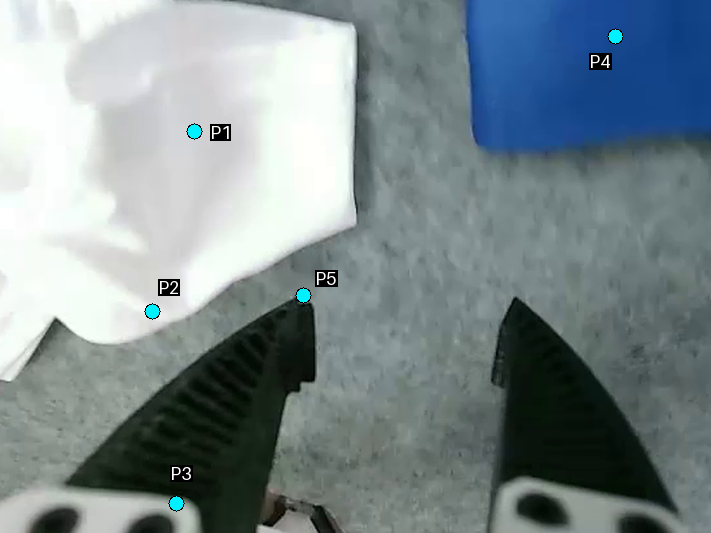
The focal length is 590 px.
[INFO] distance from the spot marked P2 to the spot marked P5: 2.2 inches
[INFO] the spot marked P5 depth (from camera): 8.7 inches
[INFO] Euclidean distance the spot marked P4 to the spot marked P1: 5.2 inches
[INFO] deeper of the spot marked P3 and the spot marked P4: The spot marked P4
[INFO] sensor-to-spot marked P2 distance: 8.7 inches
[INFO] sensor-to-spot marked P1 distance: 7.8 inches
